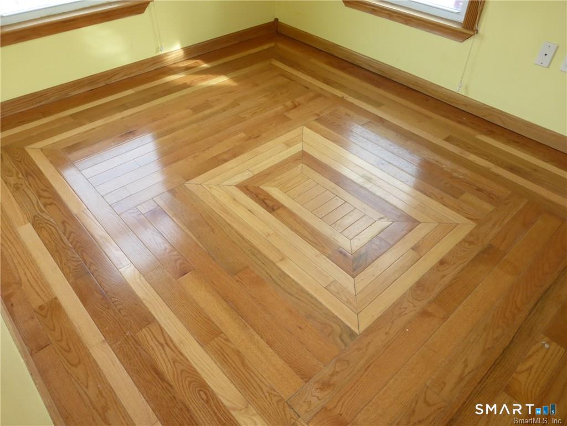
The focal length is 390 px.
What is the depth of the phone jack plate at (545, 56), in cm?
201.1
